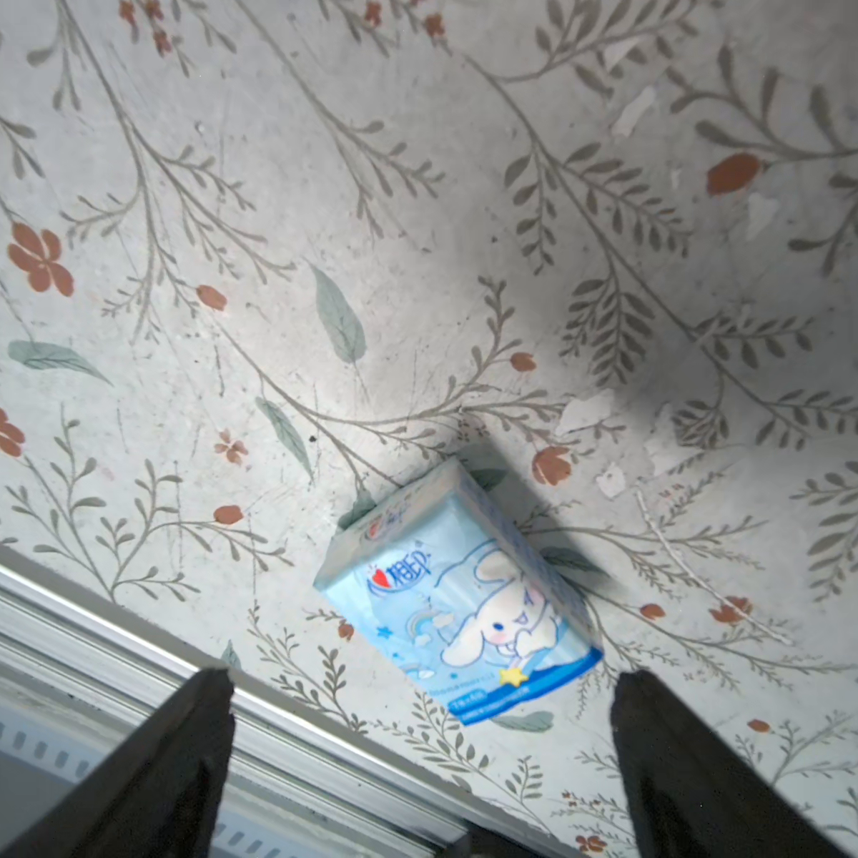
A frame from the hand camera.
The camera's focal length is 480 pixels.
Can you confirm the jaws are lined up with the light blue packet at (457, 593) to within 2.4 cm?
Yes

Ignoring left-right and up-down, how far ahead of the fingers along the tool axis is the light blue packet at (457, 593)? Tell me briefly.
3.6 cm or so.

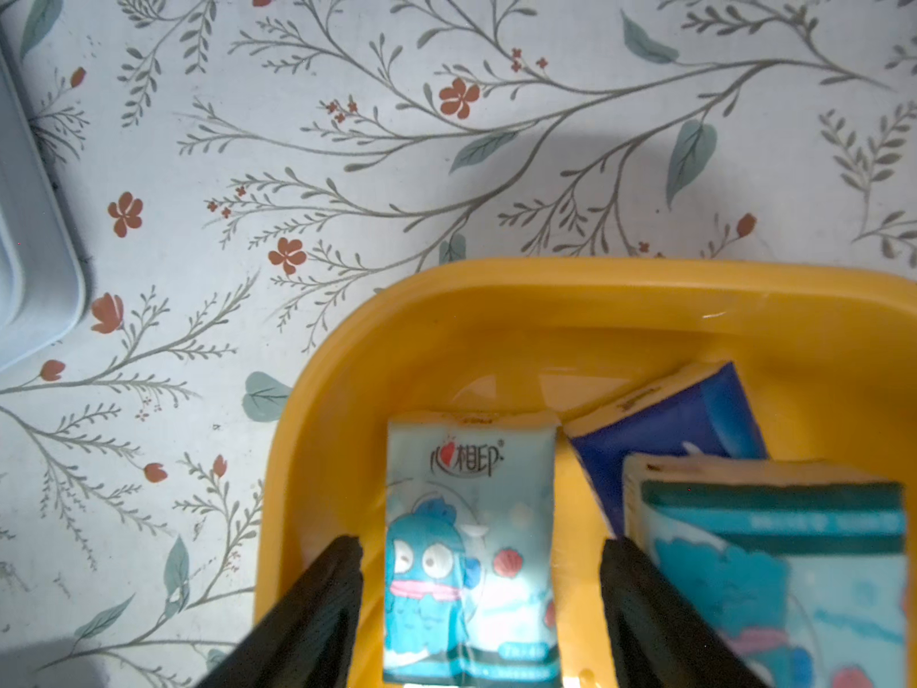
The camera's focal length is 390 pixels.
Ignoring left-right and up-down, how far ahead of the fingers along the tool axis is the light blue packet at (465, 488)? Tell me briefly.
1.4 cm or so.

